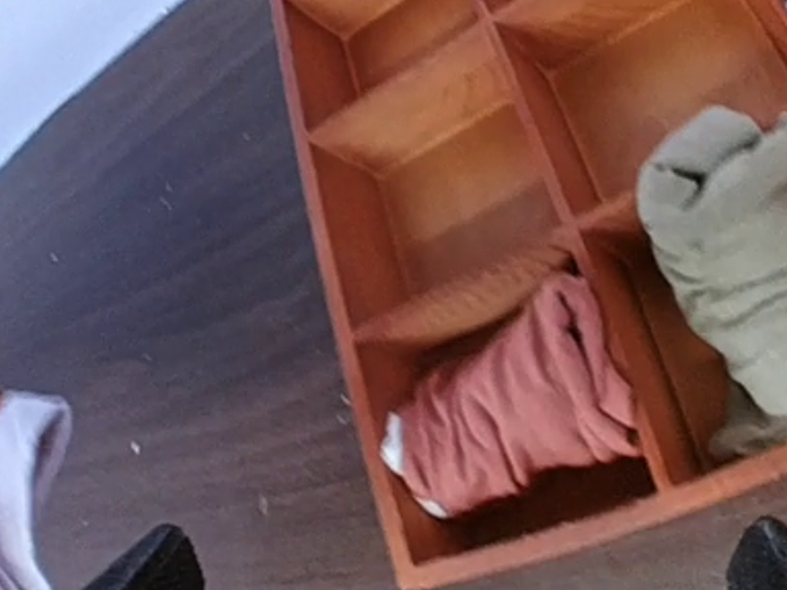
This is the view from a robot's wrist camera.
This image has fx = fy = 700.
In the wrist camera image, does the pink-red roll seen at (518, 397) need to be moved right or left to be at the olive roll seen at (765, 264)?
=> right
On the screen, to get to the olive roll seen at (765, 264), which vertical direction does the pink-red roll seen at (518, 397) need to take?
=> up
Does pushing the gripper 7 cm ahead make its fingertips overshoot the olive roll seen at (765, 264)? Answer yes or no.
=> no
